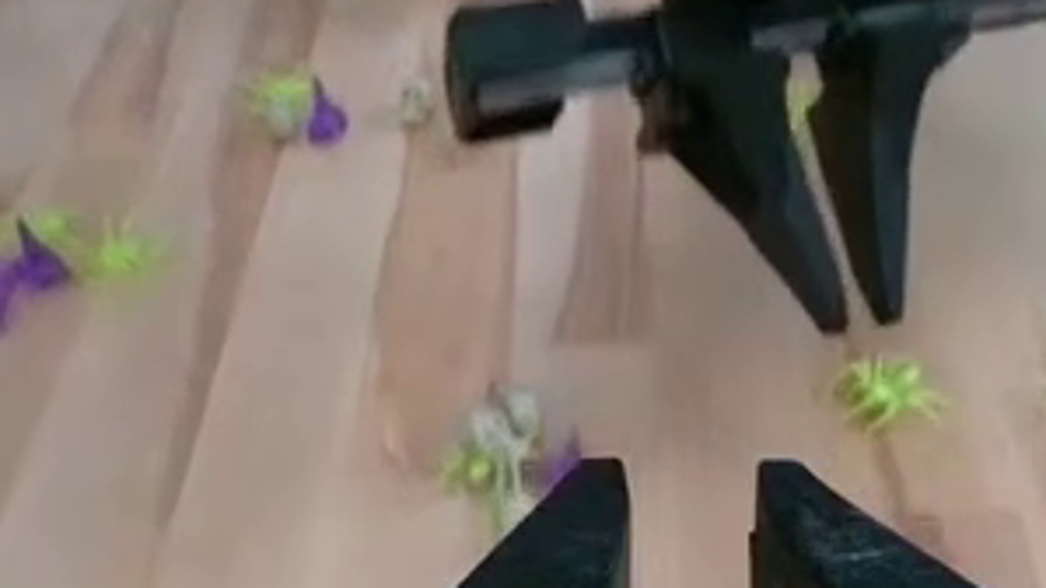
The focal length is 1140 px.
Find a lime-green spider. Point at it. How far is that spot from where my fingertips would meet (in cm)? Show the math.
Where the fingertips would meet: pixel (712, 527), depth ≈ 10.9 cm
Lime-green spider: pixel (883, 390), depth ≈ 32.0 cm
Forward = object depth − fingertip depth = 32.0 − 10.9 = 21.1 cm
Right of the fingertips ≈ 6.8 cm
Down from the fingertips ≈ -0.3 cm
Straight-line distance = √(forward² + right² + down²) = √(21.1² + 6.8² + (-0.3)²) = 22.2 cm
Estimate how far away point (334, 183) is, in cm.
39.8
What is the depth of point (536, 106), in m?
0.306
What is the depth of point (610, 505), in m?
0.094
